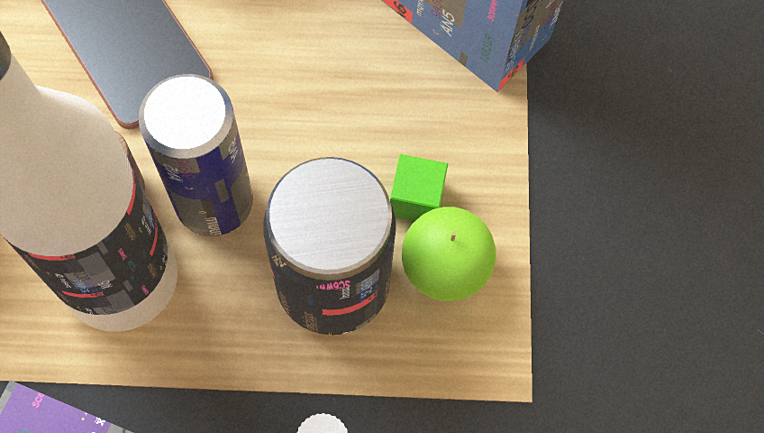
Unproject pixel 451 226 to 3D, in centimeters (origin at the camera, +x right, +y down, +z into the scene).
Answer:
(4.3, 0.6, 64.7)

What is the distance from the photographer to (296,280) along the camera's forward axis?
1.900 ft

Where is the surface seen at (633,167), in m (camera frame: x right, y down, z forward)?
(0.176, -0.034, 0.728)

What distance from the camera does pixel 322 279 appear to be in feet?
1.87

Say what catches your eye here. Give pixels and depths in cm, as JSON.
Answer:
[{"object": "jar", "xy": [330, 244], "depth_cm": 56.6}, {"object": "can", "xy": [197, 152], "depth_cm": 57.7}]

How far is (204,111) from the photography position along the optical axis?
58.4cm

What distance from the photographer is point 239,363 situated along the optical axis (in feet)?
2.19

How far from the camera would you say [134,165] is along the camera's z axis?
0.68m

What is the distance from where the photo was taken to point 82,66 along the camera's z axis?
73.5 centimetres

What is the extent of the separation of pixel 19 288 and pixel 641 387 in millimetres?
410

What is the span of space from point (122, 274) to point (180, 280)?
0.328 ft

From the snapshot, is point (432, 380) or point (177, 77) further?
point (432, 380)

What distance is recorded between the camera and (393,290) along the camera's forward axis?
27.13 inches

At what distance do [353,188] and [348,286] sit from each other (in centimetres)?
5.4

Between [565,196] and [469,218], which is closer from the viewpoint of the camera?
[469,218]

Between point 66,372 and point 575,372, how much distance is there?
32.6 cm

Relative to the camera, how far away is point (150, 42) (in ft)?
2.43

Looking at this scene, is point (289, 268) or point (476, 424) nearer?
point (289, 268)
